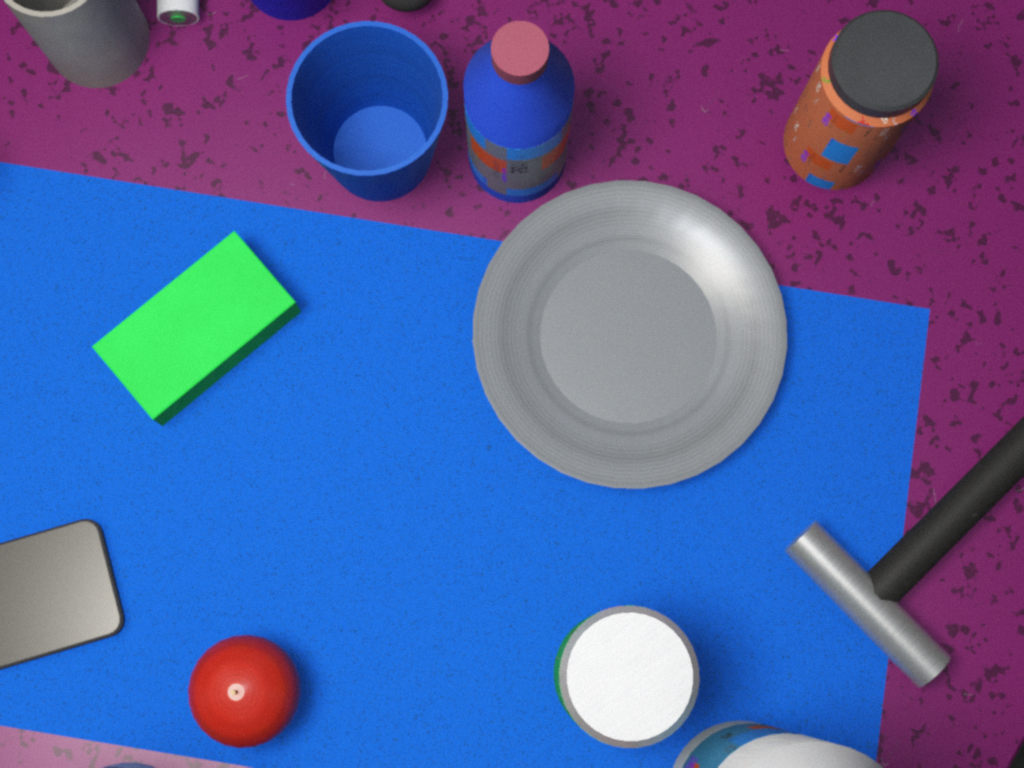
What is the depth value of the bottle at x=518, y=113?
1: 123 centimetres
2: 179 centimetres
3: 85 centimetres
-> 3
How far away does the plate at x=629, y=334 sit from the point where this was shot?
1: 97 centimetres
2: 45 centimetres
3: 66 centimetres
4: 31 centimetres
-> 1
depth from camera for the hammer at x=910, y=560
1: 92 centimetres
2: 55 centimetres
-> 1
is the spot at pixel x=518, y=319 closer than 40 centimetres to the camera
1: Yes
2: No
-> 2
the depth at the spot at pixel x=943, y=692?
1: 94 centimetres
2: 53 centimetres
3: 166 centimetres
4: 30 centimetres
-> 1
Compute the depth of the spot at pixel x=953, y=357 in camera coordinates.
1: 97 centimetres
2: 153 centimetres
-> 1
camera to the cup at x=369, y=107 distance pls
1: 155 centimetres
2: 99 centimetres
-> 2
